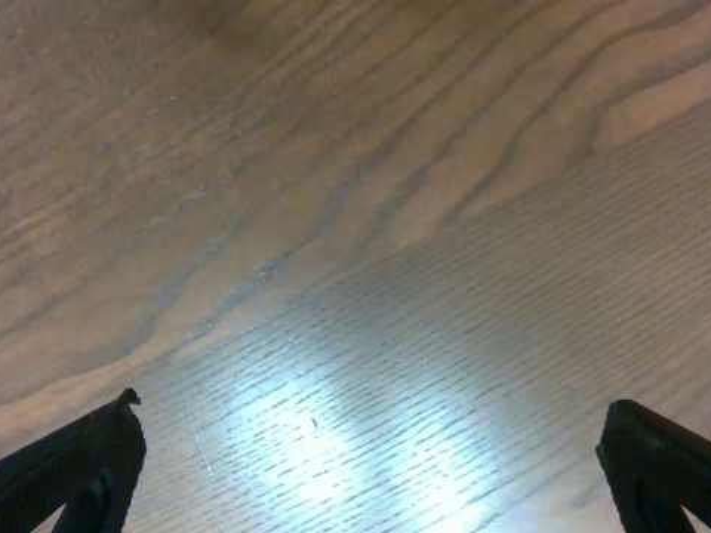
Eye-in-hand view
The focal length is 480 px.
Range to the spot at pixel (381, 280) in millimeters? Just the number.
228
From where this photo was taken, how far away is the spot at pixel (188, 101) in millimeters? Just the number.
206
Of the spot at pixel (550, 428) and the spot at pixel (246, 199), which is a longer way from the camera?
spot at pixel (550, 428)
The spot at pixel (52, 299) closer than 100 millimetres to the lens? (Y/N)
N
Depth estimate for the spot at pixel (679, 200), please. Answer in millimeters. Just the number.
223
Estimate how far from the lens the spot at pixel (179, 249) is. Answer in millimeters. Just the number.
221
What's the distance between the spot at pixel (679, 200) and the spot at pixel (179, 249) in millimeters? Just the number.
235
